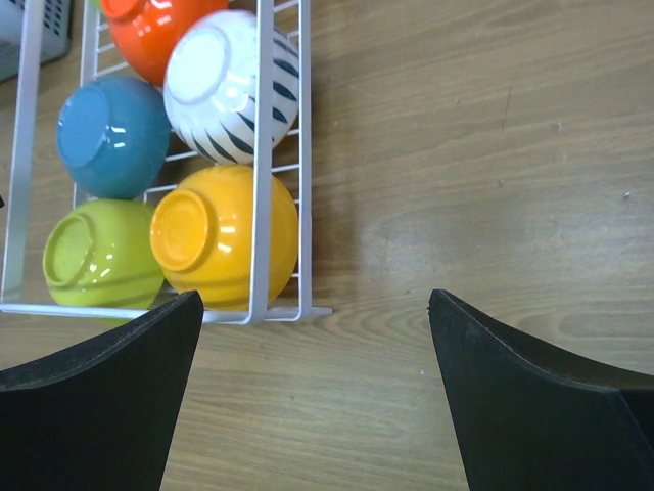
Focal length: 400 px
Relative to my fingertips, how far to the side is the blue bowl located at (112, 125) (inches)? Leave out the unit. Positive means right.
-6.6
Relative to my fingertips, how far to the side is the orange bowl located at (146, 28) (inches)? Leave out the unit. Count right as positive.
-5.3
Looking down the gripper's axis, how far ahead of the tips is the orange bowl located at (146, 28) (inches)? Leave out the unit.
9.8
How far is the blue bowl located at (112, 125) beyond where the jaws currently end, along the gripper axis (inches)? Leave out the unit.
8.0
